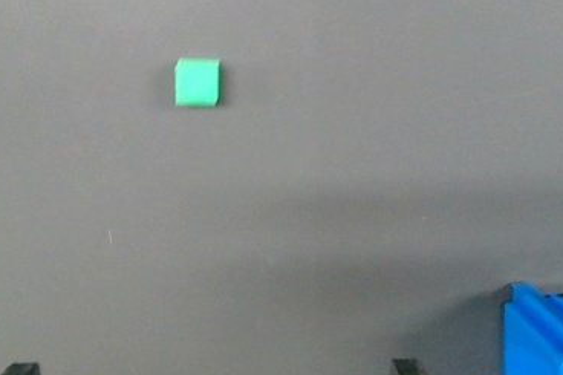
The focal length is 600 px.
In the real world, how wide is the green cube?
3.7 cm
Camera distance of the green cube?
51.4 cm
